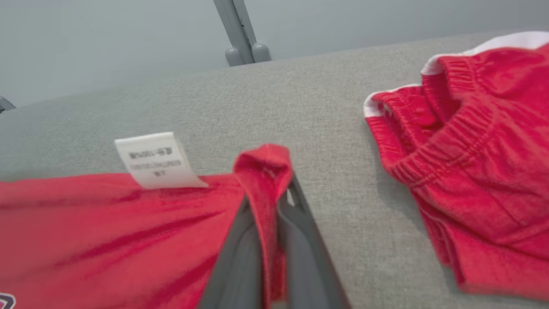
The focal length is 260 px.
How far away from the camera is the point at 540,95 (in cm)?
14.7

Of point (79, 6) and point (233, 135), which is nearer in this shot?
point (233, 135)

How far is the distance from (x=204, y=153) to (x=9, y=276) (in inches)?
6.37

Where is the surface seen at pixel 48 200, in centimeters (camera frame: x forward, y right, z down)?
(19.3, -17.0, 3.5)

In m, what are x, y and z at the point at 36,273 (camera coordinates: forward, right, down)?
(0.172, -0.161, 0.081)

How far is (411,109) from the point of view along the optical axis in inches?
6.83

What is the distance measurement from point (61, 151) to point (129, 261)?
22.1 cm

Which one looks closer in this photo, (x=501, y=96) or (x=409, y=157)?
(x=409, y=157)

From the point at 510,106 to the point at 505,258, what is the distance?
7.9cm

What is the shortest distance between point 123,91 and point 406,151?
1.237ft

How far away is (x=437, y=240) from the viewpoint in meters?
0.140

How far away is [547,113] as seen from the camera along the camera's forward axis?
0.143 metres

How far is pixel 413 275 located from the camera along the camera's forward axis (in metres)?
0.136

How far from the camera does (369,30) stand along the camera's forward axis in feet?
1.842

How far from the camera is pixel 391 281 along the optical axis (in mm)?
137

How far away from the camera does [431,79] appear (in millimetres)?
179

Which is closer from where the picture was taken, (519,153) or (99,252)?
(519,153)

